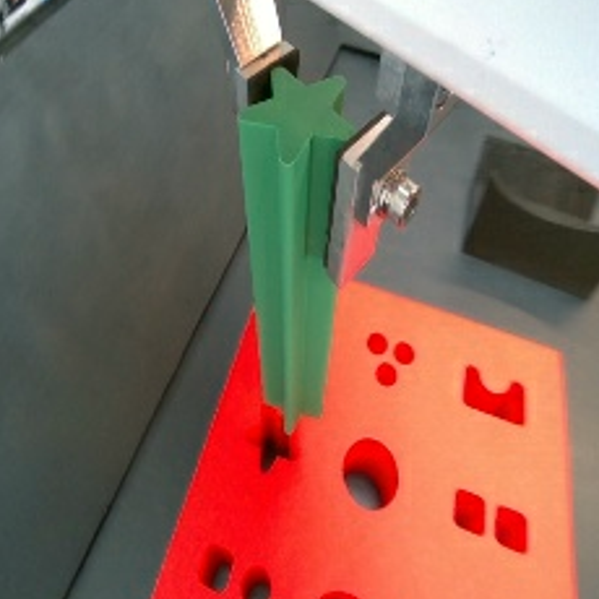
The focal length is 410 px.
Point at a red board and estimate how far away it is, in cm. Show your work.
Location: (459, 428)
Edge pixels: (201, 457), (569, 457)
Size in the image = 569 - 201 = 368 px
Physical size: about 24.1 cm
Depth = focal length * physical size / size in the image = 410 * 24.1 / 368 = 26.9 cm
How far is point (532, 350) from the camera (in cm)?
30.1
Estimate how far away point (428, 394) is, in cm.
28.6
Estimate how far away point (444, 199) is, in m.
0.444
